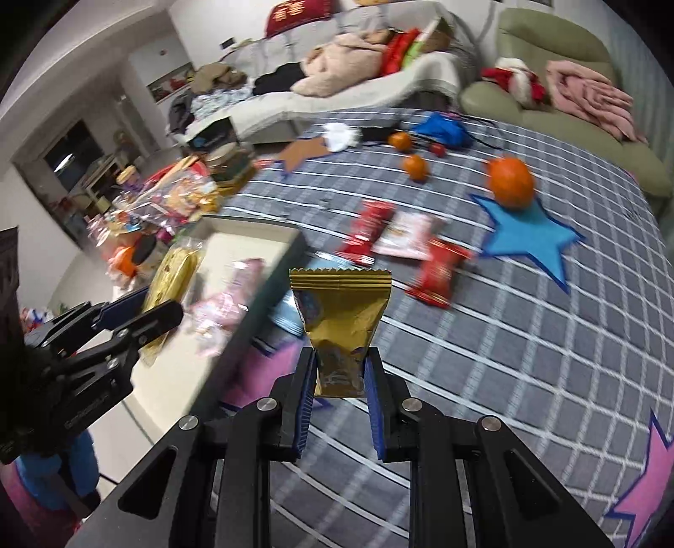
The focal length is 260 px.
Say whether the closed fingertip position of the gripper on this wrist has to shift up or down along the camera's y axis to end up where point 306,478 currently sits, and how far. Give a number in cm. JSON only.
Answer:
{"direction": "down", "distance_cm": 11.8}

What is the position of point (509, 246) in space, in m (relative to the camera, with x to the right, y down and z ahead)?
(0.186, -0.046, 0.240)

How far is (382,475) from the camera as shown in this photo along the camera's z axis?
0.526ft

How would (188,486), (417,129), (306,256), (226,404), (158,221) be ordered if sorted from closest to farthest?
1. (188,486)
2. (226,404)
3. (306,256)
4. (417,129)
5. (158,221)

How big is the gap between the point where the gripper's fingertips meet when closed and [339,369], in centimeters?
1.0

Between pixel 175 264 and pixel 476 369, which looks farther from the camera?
pixel 476 369

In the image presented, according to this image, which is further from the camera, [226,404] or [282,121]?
[282,121]

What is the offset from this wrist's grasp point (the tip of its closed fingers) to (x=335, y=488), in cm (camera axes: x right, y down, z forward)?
(-0.4, 12.0, 3.1)

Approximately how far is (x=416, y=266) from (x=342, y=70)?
1.263 m

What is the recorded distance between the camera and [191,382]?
237mm

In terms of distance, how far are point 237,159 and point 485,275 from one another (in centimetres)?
49.5

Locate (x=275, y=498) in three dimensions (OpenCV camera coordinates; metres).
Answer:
(-0.054, 0.176, 0.161)

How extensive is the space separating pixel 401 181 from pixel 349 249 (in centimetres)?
15.0

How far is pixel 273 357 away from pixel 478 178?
35.1cm

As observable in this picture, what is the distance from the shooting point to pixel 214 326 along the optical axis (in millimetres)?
248

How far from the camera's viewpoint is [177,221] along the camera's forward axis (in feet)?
2.081

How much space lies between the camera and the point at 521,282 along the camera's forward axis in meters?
0.214

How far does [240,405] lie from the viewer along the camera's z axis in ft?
0.712

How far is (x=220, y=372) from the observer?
0.216 meters

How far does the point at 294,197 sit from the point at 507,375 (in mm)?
361

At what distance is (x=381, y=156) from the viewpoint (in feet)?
1.280

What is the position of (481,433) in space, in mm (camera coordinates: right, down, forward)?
(43, 44, 62)

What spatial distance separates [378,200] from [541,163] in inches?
12.10

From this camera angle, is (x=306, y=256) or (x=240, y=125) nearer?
(x=306, y=256)

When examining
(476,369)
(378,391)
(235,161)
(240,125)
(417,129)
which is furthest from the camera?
(240,125)

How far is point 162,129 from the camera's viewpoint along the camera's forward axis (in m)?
3.052

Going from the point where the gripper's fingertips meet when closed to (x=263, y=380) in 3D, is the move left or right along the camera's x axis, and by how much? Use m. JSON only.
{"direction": "left", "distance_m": 0.074}
